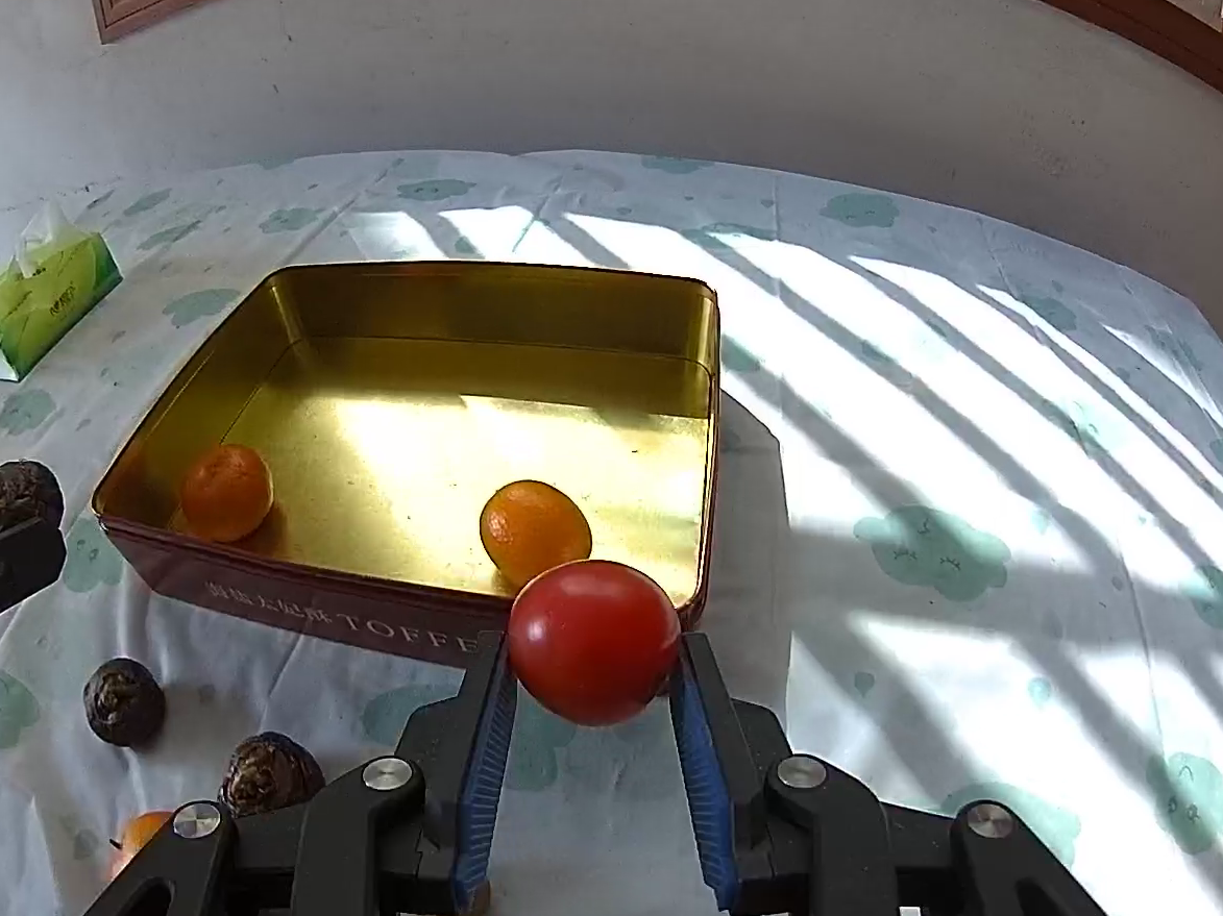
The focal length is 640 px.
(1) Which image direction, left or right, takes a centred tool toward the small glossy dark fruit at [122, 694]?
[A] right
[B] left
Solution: [B]
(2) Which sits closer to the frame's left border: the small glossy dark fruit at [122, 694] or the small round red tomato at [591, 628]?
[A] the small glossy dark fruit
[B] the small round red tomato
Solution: [A]
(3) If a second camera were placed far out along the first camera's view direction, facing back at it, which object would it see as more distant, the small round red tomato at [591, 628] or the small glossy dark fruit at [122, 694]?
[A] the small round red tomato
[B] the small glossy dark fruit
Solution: [A]
